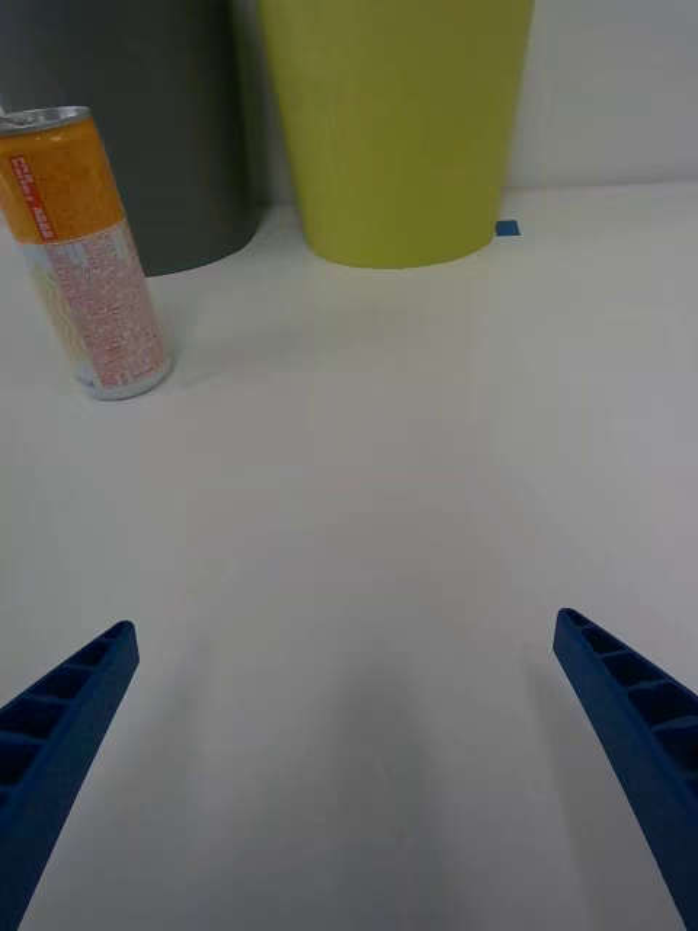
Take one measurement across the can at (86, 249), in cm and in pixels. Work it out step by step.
Physical size ≈ 4.9 cm
Opposite edges: (30, 267), (131, 235)
Size in pixels = √((131 − 30)² + (267 − 235)²) = 106 px
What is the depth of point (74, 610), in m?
0.20
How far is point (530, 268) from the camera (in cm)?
41.1
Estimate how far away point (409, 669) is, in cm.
17.8
